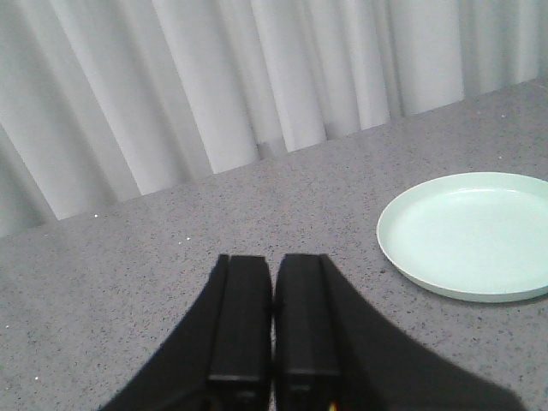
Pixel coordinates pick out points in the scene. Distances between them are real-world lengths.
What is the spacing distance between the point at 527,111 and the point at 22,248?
0.794 meters

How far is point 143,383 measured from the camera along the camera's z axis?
66 millimetres

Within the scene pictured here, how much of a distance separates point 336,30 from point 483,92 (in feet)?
0.910

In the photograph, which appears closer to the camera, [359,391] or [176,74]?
[359,391]

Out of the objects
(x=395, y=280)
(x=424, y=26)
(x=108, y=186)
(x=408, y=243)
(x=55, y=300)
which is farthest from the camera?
(x=108, y=186)

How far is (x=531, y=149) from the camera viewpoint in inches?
20.56

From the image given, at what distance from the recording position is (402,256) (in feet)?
1.340

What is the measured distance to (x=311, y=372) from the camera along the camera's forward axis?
75mm

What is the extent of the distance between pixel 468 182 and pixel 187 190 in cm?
42.2

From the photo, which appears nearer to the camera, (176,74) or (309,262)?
(309,262)

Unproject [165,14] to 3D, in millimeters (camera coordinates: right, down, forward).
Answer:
(-153, -241, 591)

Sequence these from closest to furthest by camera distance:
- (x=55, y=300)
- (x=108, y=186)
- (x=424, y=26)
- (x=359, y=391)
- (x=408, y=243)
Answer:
(x=359, y=391) → (x=408, y=243) → (x=55, y=300) → (x=424, y=26) → (x=108, y=186)

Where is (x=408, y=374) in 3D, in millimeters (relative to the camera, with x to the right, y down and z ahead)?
(20, 29, 65)

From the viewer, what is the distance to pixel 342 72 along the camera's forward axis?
0.678m

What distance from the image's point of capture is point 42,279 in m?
0.571

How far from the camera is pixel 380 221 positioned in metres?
0.441

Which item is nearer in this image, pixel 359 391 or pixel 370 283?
pixel 359 391

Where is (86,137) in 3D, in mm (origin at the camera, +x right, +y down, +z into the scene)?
(-314, -82, 703)

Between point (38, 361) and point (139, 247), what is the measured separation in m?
0.182

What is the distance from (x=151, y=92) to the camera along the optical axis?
677mm

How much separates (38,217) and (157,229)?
0.308 metres

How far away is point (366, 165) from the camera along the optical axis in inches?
23.68

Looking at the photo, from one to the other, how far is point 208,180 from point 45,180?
265mm
